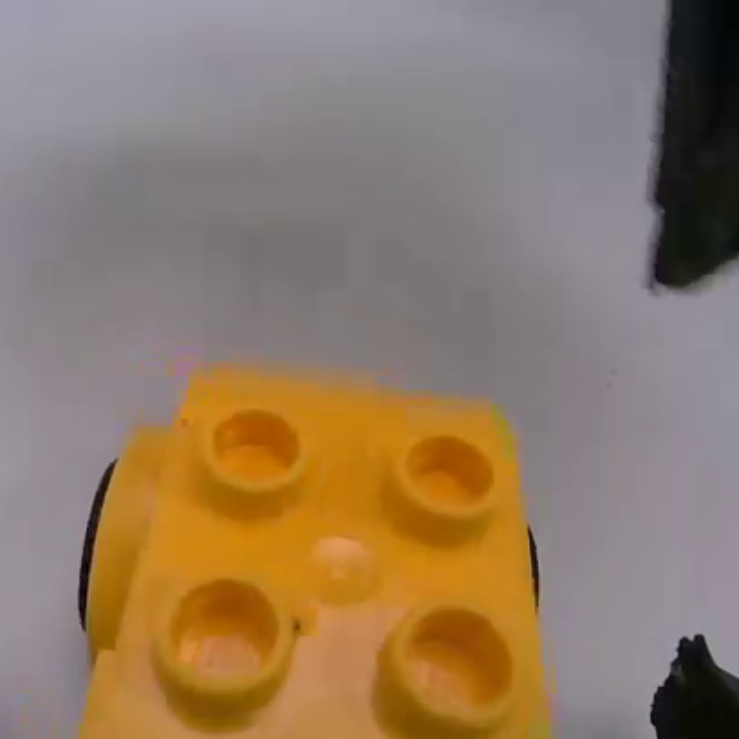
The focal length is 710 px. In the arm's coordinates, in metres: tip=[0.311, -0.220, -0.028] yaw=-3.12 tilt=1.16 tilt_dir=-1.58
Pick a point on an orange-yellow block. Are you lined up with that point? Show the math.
Orange-yellow block: pixel (318, 685)
Where the gripper would land if lowered vertically: (308, 696)
Offset right in the picture ≈ 0.000 m
Offset up in the picture ≈ -0.010 m
Picture right, in the arm's axes = (cos(yaw), sin(yaw)) = (cos(-3.12), sin(-3.12)) = (-1.000, -0.022)
Picture up, in the arm's axes = (-sin(yaw), cos(yaw)) = (0.022, -1.000)
Move = offset right × picture right + offset up × picture up = 0.000 × (-1.000, -0.022) + (-0.010) × (0.022, -1.000) = (0.000, 0.010) m
Target = tip + move = (0.311, -0.220) + (0.000, 0.010) = (0.311, -0.210) m
Length of the move = √(0.000² + 0.010²) = 0.010 m
Lined up (within 0.02 m)? 0.010 < 0.02, so yes
